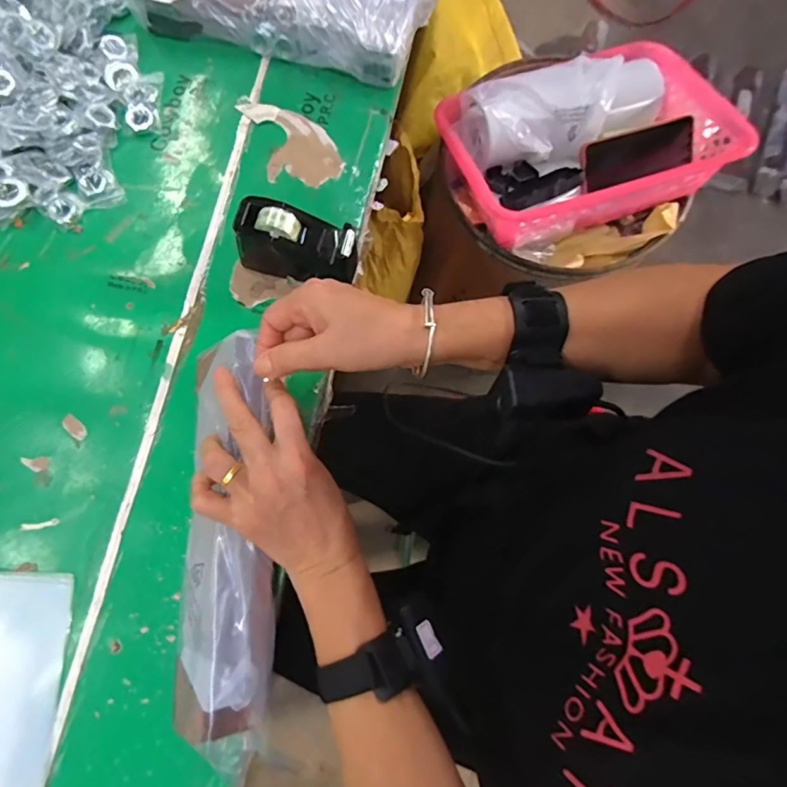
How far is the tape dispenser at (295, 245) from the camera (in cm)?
47.3
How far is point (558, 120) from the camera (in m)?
0.663
